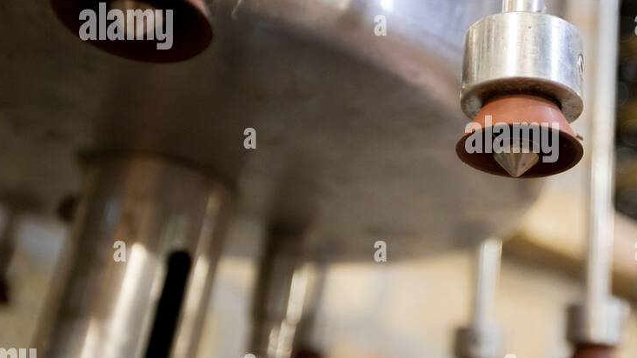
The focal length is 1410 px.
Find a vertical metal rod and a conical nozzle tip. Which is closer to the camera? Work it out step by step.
Vertical metal rod: at (605, 125), depth ≈ 70.6 cm
Conical nozzle tip: at (520, 139), depth ≈ 41.6 cm
Compare the depths: 41.6 < 70.6
Closer: conical nozzle tip
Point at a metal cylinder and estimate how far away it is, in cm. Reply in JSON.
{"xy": [127, 305], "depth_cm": 56.8}
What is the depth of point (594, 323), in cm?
63.8
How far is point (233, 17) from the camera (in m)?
0.466
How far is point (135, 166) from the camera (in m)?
0.580
